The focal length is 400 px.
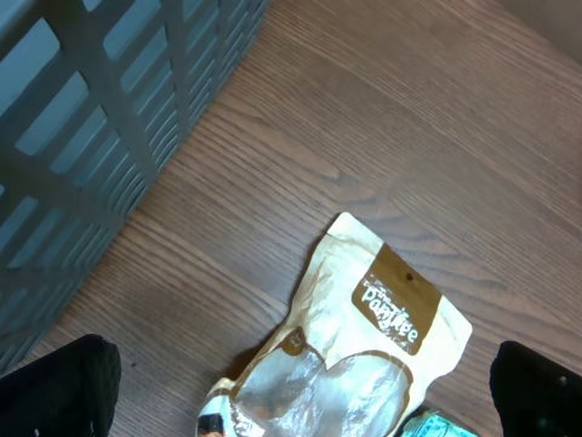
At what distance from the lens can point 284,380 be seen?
0.917ft

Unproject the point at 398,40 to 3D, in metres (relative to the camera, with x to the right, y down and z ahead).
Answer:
(0.103, -0.170, 0.374)

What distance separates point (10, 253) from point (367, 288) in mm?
232

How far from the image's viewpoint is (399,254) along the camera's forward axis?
1.119 ft

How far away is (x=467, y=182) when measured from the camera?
0.362 m

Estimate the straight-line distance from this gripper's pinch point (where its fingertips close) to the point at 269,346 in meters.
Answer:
0.211

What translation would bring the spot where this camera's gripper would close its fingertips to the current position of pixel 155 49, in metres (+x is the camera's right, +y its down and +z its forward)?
(-0.051, -0.095, 0.048)

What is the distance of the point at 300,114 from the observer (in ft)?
1.136

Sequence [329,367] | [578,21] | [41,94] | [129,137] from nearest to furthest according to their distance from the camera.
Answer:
[41,94] < [129,137] < [329,367] < [578,21]

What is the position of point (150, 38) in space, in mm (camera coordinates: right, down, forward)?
(-48, -61, 135)

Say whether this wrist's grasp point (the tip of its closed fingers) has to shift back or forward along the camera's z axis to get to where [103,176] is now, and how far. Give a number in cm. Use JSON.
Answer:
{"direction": "forward", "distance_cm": 8.0}

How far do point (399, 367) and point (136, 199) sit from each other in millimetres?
224

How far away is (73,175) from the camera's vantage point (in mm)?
146

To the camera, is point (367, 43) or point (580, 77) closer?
point (367, 43)

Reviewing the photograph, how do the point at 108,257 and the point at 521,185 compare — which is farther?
the point at 521,185

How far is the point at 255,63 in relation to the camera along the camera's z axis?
13.66 inches

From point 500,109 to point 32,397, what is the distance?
0.423 metres

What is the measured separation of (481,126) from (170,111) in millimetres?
302

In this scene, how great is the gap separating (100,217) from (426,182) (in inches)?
10.62

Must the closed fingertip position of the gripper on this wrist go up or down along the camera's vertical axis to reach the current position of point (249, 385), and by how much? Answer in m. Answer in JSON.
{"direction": "down", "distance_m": 0.085}

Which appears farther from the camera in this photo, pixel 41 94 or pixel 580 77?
pixel 580 77

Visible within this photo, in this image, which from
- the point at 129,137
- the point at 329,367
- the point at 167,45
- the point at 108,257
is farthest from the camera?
the point at 108,257

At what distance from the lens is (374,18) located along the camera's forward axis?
0.374 metres

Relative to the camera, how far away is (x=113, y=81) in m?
0.129

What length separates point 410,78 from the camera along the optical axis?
14.56 inches

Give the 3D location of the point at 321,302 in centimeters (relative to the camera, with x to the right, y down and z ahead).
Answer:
(2.3, 6.2, 29.2)

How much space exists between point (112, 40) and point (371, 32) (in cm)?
31.3
